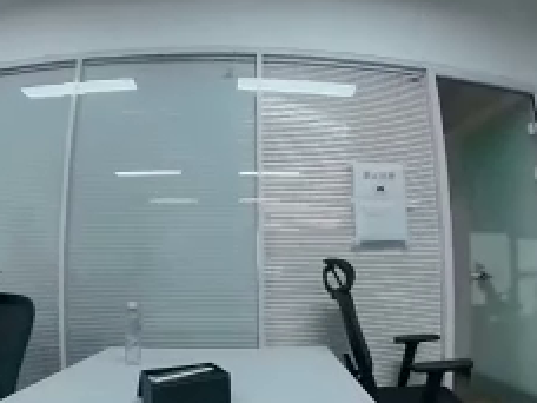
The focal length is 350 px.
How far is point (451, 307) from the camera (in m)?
1.91
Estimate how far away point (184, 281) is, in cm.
183.6
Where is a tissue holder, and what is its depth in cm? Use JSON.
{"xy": [182, 390], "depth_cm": 79.7}
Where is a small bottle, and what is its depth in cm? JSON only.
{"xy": [133, 331], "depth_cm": 126.0}
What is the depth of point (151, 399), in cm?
76.6
